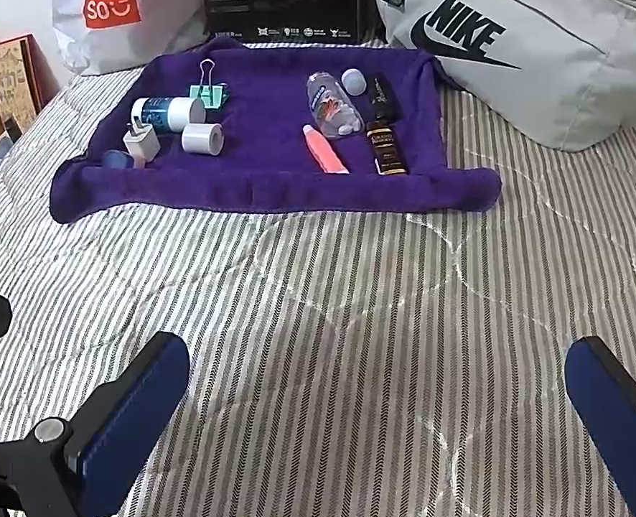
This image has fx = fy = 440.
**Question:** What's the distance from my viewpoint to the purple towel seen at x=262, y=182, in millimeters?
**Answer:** roughly 337 millimeters

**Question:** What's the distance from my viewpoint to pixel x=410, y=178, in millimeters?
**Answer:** roughly 317 millimeters

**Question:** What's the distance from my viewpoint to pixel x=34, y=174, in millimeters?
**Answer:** roughly 440 millimeters

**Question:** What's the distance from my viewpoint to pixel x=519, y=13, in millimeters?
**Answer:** roughly 325 millimeters

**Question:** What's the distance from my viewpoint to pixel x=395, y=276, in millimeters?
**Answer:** roughly 315 millimeters

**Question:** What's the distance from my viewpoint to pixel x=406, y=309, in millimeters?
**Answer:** roughly 299 millimeters

